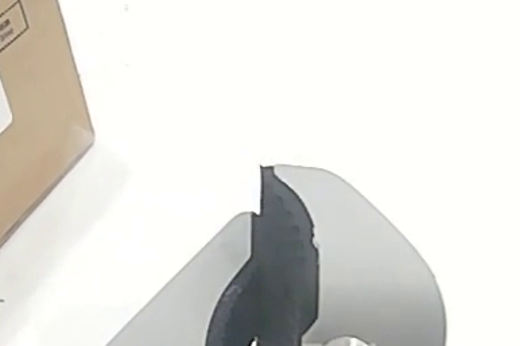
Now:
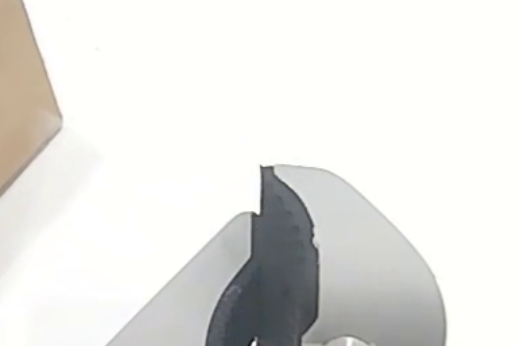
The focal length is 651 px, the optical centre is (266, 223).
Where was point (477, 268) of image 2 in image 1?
[504, 292]
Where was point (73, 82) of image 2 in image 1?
[104, 98]
